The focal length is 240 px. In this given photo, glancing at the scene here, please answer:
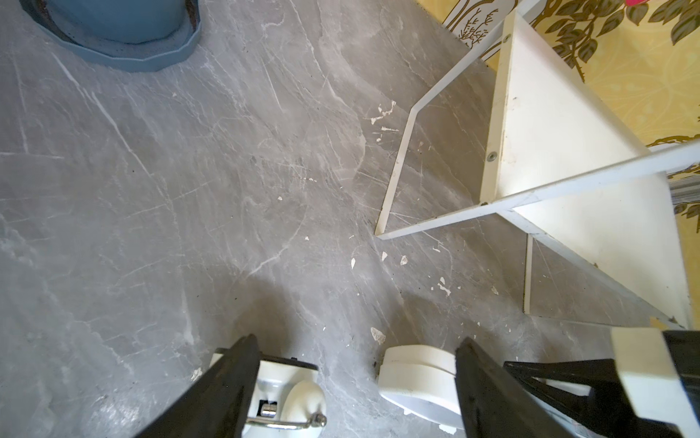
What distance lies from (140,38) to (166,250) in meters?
0.185

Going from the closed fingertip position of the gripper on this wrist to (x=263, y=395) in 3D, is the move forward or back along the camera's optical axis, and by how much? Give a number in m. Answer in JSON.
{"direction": "forward", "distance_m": 0.058}

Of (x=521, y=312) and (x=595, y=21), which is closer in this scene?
(x=521, y=312)

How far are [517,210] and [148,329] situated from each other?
29.5cm

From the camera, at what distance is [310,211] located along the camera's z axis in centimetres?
27.7

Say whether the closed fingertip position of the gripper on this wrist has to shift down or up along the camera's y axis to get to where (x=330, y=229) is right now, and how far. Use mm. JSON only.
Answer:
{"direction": "up", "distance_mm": 32}

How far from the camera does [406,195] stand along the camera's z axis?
339 millimetres

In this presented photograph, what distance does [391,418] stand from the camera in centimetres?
26.4

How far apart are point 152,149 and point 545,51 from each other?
1.277 feet

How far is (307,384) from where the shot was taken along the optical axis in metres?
0.161

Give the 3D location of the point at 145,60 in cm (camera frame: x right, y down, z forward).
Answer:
(-19.3, -13.2, 22.7)

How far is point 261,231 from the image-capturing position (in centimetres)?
25.1

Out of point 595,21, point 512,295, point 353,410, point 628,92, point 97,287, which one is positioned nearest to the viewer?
point 97,287

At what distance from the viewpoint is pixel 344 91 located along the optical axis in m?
0.333

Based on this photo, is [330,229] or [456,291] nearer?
[330,229]

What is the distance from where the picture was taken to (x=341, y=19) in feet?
1.179

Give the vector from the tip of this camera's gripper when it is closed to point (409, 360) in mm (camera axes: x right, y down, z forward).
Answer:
(54, 78, 131)

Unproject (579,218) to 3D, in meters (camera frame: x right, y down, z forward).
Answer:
(0.186, 0.005, 0.200)

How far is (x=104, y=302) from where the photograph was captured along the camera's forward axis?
191mm

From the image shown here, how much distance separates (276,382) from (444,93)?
44.6cm

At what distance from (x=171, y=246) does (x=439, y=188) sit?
13.22 inches

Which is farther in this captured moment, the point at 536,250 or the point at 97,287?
the point at 536,250

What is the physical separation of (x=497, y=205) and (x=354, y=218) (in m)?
0.166

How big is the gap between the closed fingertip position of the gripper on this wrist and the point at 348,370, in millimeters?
193

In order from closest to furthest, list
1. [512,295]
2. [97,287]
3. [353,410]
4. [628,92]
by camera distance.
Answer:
1. [97,287]
2. [353,410]
3. [512,295]
4. [628,92]

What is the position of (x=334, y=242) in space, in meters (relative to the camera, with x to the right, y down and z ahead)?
(-0.019, 0.033, 0.281)

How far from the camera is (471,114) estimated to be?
0.441m
